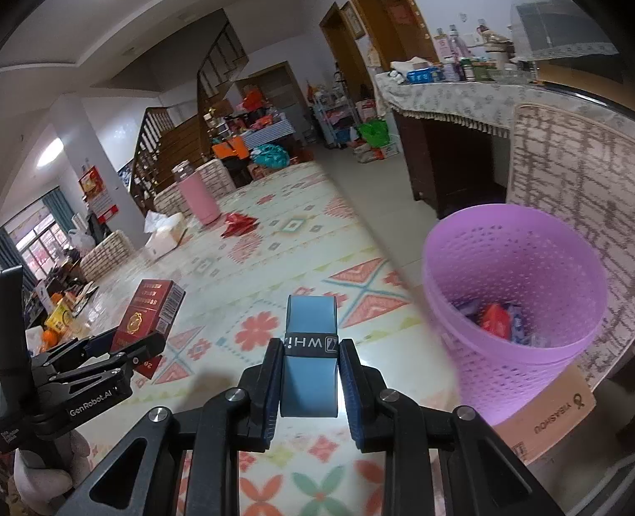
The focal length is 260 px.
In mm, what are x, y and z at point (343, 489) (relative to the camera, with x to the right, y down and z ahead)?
(19, 148, 114)

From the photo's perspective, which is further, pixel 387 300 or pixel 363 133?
pixel 363 133

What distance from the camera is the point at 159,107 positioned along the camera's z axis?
391.1 cm

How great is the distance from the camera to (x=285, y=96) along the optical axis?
4.222 metres

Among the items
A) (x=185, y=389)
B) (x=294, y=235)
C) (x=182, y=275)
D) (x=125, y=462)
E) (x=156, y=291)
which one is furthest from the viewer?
(x=182, y=275)

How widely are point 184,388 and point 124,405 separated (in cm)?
12.7

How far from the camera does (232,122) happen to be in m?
2.891

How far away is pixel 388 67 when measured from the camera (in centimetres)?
200.0

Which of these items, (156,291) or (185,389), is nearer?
(156,291)

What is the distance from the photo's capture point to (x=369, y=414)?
0.065 meters

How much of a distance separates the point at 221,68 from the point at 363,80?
2.765 m

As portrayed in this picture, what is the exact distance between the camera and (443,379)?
0.512ft

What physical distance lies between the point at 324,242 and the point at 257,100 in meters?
3.275

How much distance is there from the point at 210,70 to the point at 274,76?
4.194 feet

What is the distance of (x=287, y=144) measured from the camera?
294.6cm

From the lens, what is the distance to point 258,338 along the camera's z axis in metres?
0.254

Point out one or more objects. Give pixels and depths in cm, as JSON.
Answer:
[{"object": "purple basket", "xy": [518, 262], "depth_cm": 27.1}, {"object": "blue roll", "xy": [309, 358], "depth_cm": 10.5}, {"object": "desk", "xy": [271, 325], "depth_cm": 26.5}]

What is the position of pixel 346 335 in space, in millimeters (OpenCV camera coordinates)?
(26, 69, 220)
